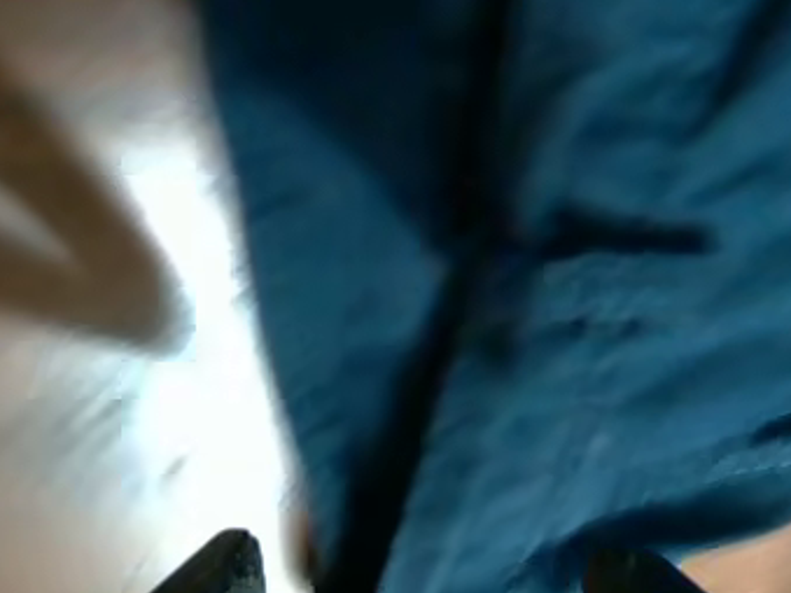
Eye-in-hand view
the fabric @ [696, 143] lateral side: right
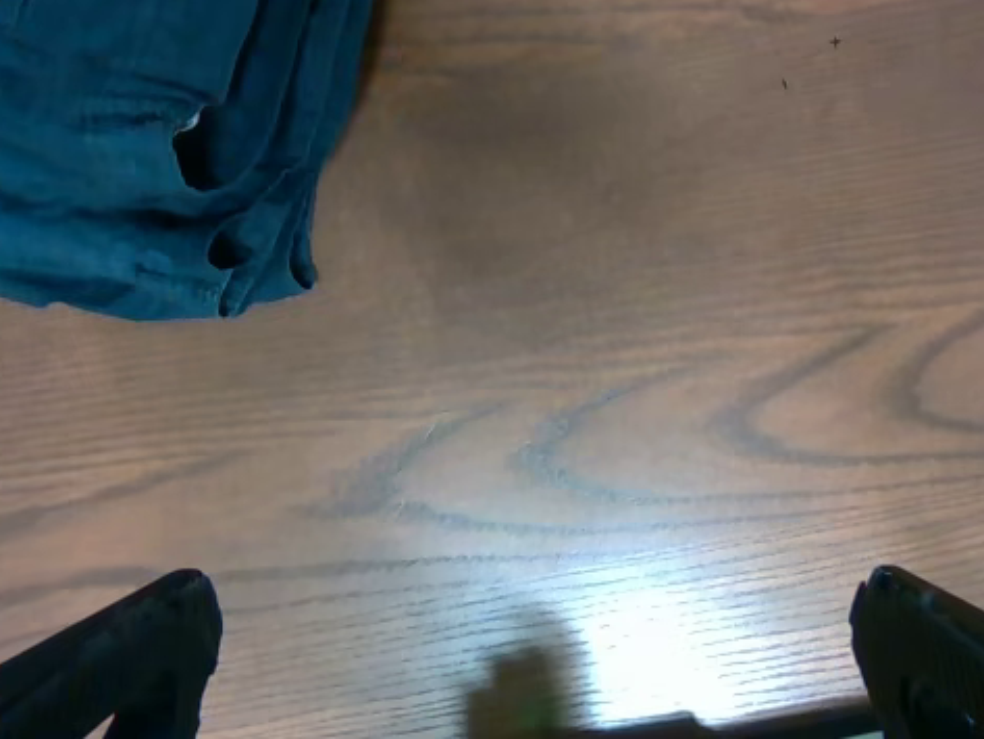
the fabric @ [107, 123] lateral side: left
